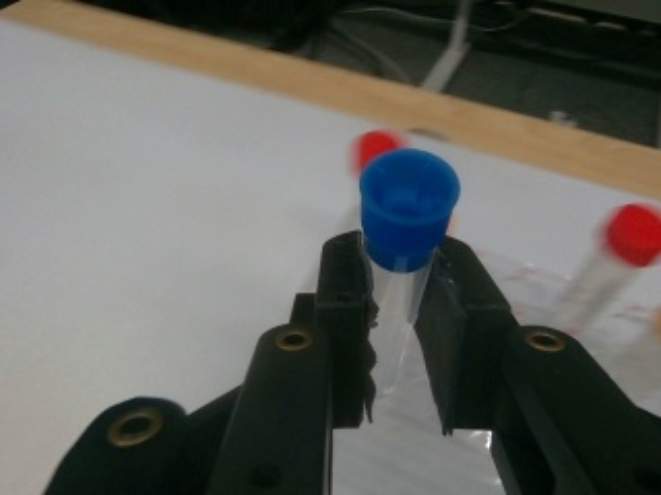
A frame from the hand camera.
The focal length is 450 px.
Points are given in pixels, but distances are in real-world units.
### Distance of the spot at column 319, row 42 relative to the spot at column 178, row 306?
1.644 meters

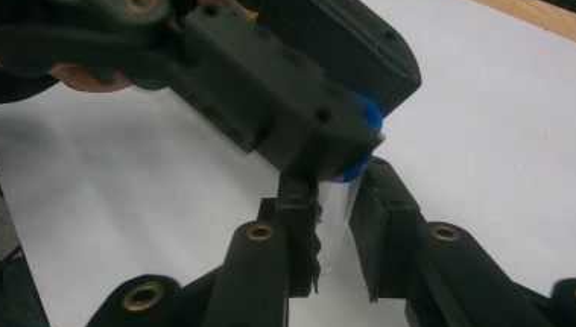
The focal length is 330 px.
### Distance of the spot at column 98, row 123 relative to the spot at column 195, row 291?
0.283 meters

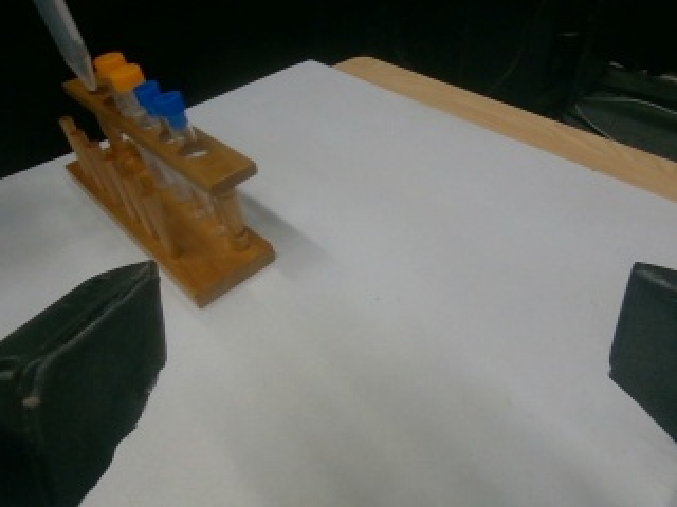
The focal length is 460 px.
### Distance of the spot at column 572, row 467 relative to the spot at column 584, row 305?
0.112 meters

